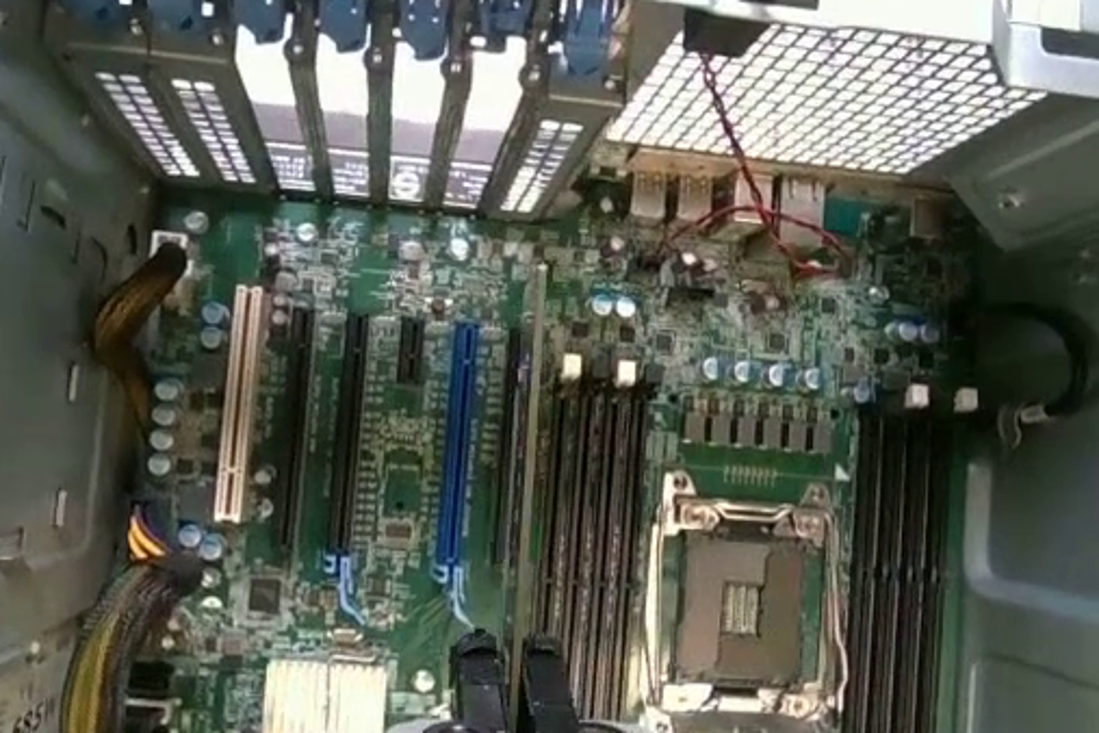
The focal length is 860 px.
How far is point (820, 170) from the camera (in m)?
0.306
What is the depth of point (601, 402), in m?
0.328
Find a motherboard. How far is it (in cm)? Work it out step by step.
Location: (577, 430)
Edge pixels: (137, 491), (950, 483)
Size in the image = sqrt((950 - 137)^2 + (491 - 483)^2) = 813 px
Actual size ≈ 31.7 cm
Depth = focal length * actual size / size in the image = 860 * 31.7 / 813 = 33.5 cm
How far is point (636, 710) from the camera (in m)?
0.325
